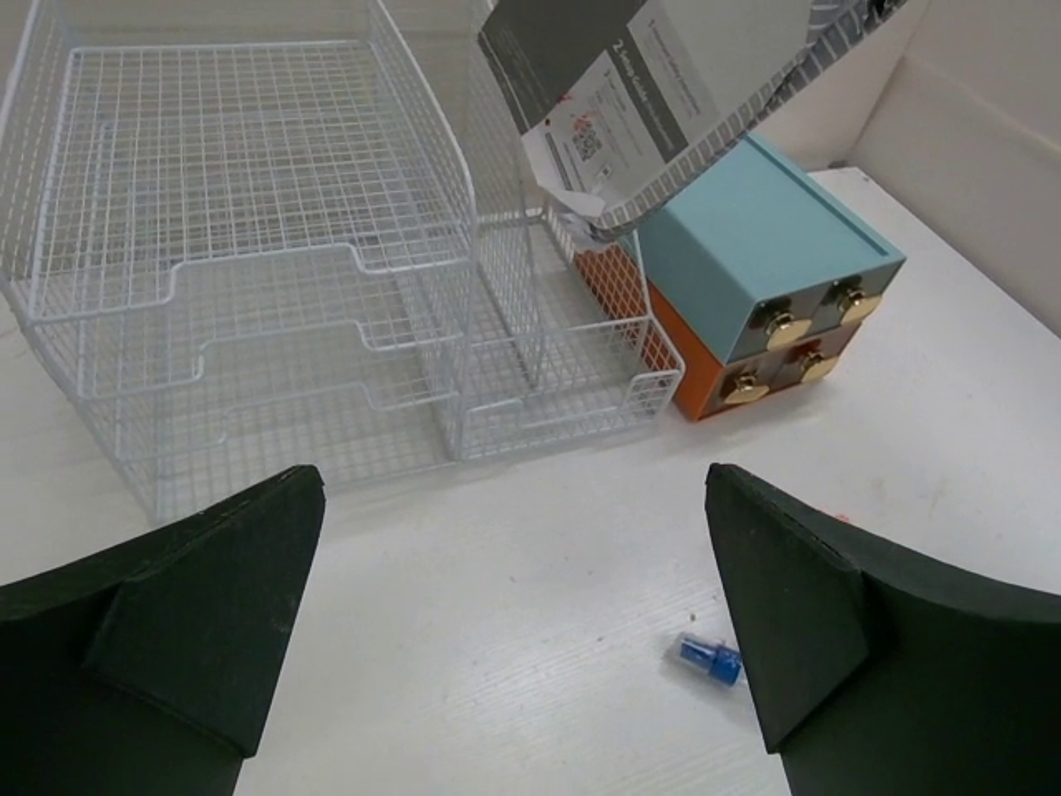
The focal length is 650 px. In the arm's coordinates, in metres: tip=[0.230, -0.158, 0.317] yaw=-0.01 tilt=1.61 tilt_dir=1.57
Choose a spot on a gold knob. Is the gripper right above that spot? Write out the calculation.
Gold knob: at (746, 390)
Going straight down, the gripper lands at: (467, 778)
Error right in the image ≈ 0.217 m
Error up in the image ≈ 0.290 m
Image right, in the arm's axes = (cos(yaw), sin(yaw)) = (cos(-0.01), sin(-0.01)) = (1.000, -0.010)
Image up, in the arm's axes = (-sin(yaw), cos(yaw)) = (0.010, 1.000)
Move = error right × image right + error up × image up = 0.217 × (1.000, -0.010) + 0.290 × (0.010, 1.000) = (0.220, 0.288) m
New position = tip + move = (0.230, -0.158) + (0.220, 0.288) = (0.450, 0.130) m
Distance to move = √(0.220² + 0.288²) = 0.362 m
Lined up (within 0.02 m)? 0.362 ≥ 0.02, so no
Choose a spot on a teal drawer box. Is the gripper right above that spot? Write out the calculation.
Teal drawer box: at (765, 264)
Going straight down, the gripper lands at: (467, 778)
Error right in the image ≈ 0.200 m
Error up in the image ≈ 0.320 m
Image right, in the arm's axes = (cos(yaw), sin(yaw)) = (cos(-0.01), sin(-0.01)) = (1.000, -0.010)
Image up, in the arm's axes = (-sin(yaw), cos(yaw)) = (0.010, 1.000)
Move = error right × image right + error up × image up = 0.200 × (1.000, -0.010) + 0.320 × (0.010, 1.000) = (0.203, 0.318) m
New position = tip + move = (0.230, -0.158) + (0.203, 0.318) = (0.433, 0.160) m
Distance to move = √(0.203² + 0.318²) = 0.377 m
Lined up (within 0.02 m)? 0.377 ≥ 0.02, so no
